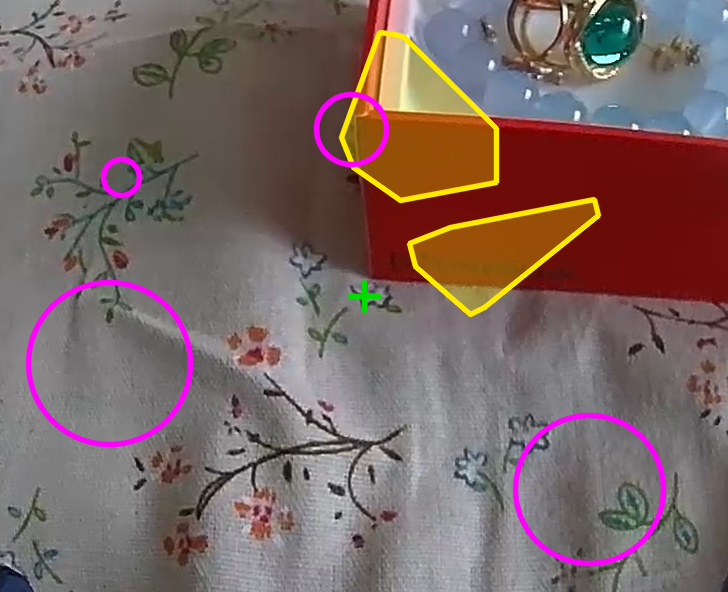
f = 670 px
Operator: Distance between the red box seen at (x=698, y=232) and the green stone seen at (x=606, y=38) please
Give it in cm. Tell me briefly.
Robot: About 4.7 cm, straight-line.
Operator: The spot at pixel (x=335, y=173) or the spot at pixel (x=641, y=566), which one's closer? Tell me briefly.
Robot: The spot at pixel (x=641, y=566).
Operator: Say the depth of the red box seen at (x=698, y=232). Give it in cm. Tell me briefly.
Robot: 15.5 cm or so.
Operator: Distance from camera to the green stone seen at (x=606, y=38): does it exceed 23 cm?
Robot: no
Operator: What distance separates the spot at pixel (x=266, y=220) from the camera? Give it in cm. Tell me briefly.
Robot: Estimated at 19.0 cm.
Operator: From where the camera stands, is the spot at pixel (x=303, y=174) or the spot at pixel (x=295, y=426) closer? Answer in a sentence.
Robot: I'd say the spot at pixel (x=295, y=426).
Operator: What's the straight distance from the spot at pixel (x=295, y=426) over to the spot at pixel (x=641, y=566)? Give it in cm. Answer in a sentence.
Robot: The distance is about 8.0 cm.
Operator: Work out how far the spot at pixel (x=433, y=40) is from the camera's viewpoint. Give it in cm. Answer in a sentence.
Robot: The depth is 16.7 cm.
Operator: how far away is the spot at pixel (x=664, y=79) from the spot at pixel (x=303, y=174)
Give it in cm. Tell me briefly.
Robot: Close to 9.0 cm.
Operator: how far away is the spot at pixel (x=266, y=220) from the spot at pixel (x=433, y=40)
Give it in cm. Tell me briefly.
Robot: Best guess: 5.8 cm.
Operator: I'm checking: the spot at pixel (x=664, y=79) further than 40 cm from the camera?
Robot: no
